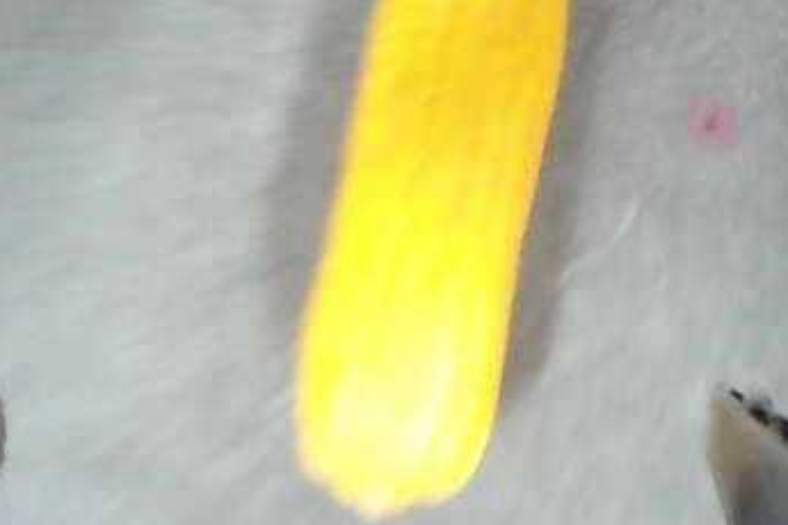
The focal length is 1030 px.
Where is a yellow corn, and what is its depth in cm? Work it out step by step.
Pixel: (400, 352)
Edges: (345, 151), (534, 187)
Span in pixels = sqrt((534 - 345)^2 + (187 - 151)^2) = 192 px
Actual span ≈ 3.9 cm
Depth = focal length * actual span / span in pixels = 1030 * 3.9 / 192 = 20.9 cm
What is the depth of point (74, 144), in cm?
24.4
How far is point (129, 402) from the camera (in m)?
0.243
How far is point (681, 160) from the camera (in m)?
0.225
